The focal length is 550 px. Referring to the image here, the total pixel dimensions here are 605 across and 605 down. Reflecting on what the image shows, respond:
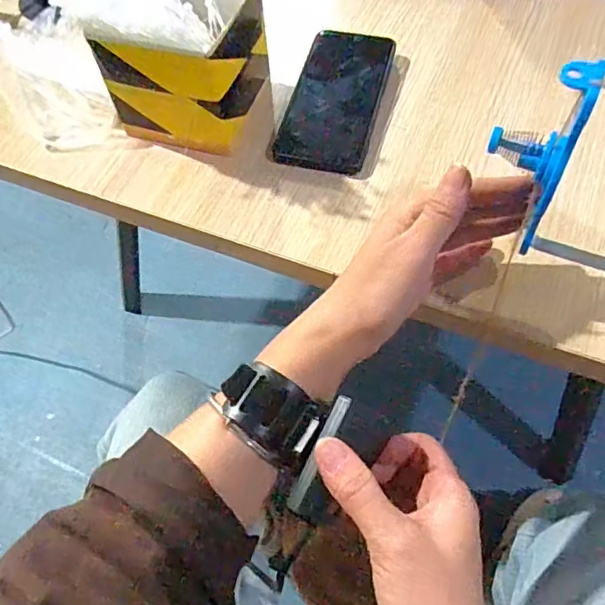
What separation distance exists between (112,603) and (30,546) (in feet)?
0.170

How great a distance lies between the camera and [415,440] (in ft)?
1.074

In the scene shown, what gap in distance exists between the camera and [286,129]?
0.479 m

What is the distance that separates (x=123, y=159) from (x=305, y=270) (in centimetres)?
19.4

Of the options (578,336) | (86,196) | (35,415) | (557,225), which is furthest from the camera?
(35,415)

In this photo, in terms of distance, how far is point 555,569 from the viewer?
511 mm

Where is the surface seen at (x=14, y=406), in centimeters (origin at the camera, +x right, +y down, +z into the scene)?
(-63.5, 23.1, 122.4)

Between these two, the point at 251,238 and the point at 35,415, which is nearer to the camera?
the point at 251,238

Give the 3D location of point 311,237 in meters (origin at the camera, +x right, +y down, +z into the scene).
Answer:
(0.007, -0.050, 0.430)

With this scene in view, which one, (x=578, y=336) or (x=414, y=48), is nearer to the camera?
(x=578, y=336)

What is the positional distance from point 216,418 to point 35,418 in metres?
1.074

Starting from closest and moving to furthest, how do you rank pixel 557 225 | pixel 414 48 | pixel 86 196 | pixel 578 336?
pixel 578 336
pixel 557 225
pixel 86 196
pixel 414 48

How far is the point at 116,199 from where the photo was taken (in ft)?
1.509

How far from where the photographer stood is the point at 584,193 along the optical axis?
43.6 cm

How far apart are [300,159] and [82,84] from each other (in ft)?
0.738

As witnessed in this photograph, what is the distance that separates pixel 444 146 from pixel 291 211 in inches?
5.64

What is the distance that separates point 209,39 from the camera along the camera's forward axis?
0.392m

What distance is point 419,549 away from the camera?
26.4 centimetres

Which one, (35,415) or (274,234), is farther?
(35,415)

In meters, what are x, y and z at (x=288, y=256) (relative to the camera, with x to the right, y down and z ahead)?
(-0.011, -0.035, 0.425)

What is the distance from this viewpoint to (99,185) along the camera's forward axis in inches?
18.45

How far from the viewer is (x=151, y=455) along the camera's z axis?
303 millimetres

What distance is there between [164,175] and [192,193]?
0.034m
